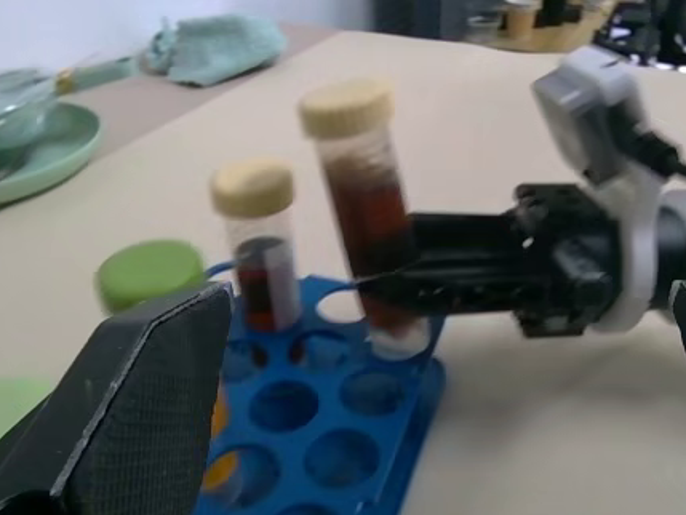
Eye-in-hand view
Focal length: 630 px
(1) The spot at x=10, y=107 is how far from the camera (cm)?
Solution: 53.1
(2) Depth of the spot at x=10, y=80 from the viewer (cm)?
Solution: 59.7
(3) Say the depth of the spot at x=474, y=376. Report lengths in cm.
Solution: 31.7
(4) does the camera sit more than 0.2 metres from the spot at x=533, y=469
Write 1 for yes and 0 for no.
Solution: 1
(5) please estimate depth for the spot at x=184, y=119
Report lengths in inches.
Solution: 26.3
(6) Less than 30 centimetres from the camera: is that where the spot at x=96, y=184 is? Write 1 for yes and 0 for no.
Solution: 0
